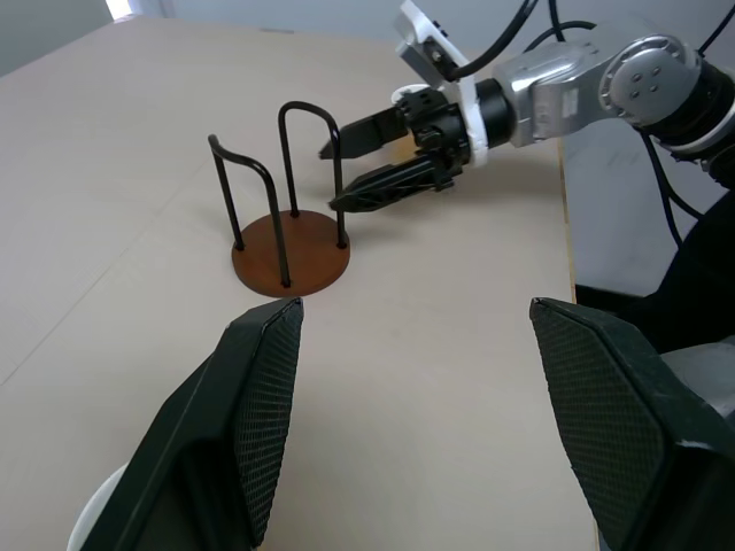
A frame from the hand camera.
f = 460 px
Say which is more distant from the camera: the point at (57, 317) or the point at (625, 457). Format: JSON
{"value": "point at (57, 317)"}

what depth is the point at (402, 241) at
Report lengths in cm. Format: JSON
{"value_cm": 40.4}

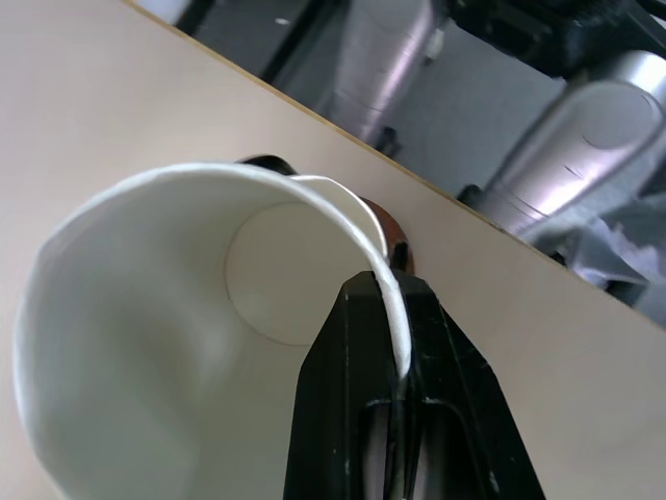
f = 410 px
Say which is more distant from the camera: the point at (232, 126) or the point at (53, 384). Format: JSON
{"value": "point at (232, 126)"}

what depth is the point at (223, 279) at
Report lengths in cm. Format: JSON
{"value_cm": 14.4}

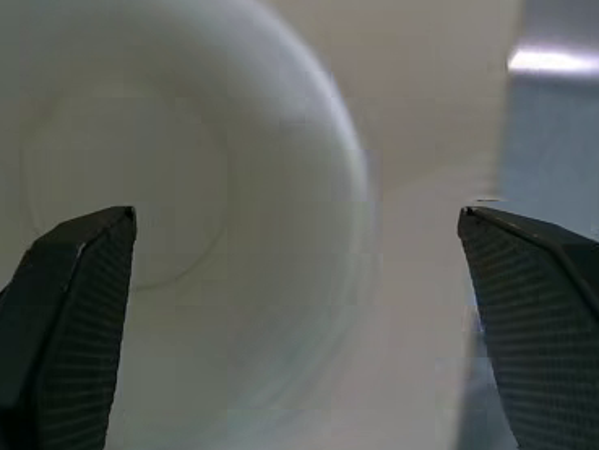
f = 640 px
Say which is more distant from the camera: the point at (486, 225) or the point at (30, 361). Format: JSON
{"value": "point at (486, 225)"}

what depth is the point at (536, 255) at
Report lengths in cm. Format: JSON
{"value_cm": 8.4}

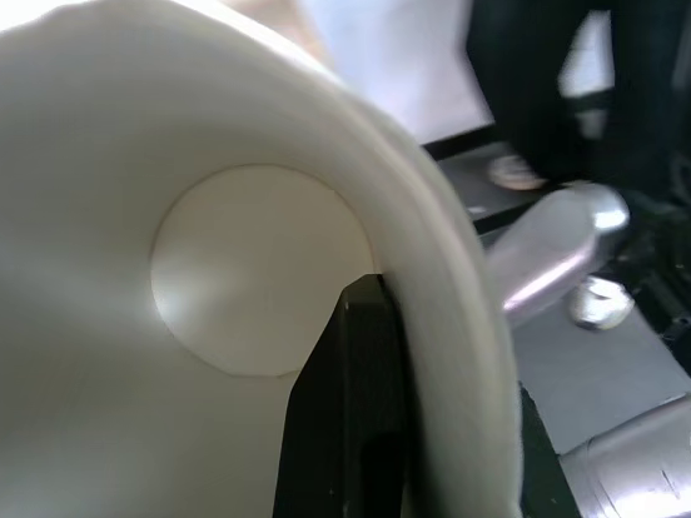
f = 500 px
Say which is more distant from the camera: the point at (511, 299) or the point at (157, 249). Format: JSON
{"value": "point at (511, 299)"}

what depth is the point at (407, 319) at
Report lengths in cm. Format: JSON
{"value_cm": 7.1}

